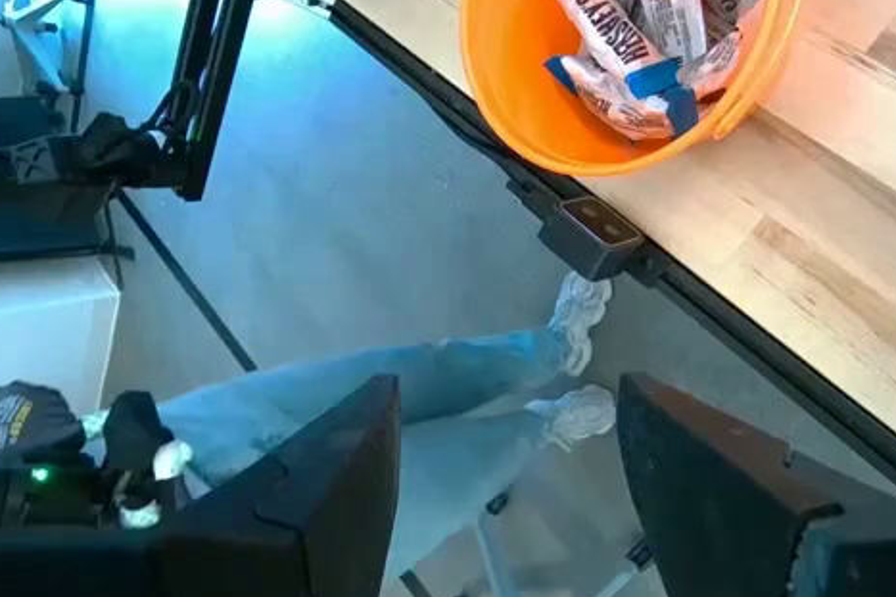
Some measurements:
How much do I need to move up or down, in my own frame, to center the gripper on the orange basket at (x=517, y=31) in inches? Answer in JSON. Positive means up. -> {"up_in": 2.7}
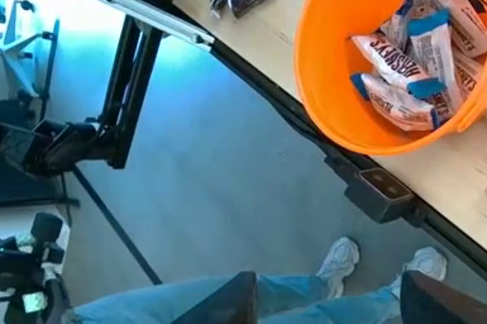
How much do I need to move up or down, in my own frame, to center the gripper on the orange basket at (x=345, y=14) in inches? Answer in JSON. Use signs: + is up. -> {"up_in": 3.6}
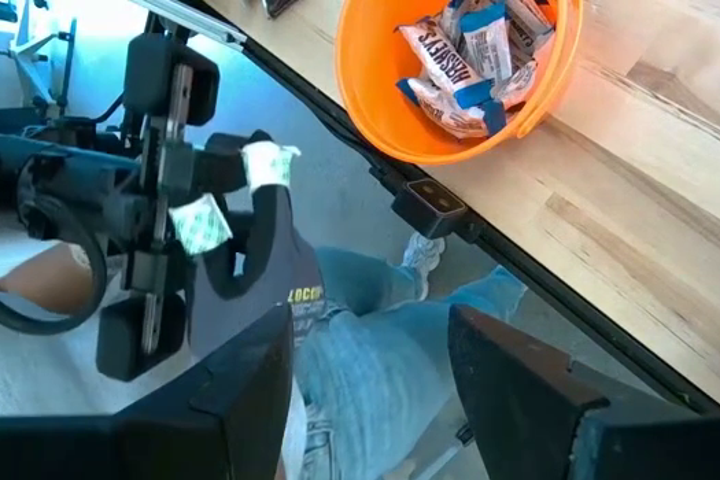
How much do I need to move up or down, in my own frame, to center the gripper on the orange basket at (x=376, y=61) in inches? Answer in JSON. Use signs: + is up. -> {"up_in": 2.7}
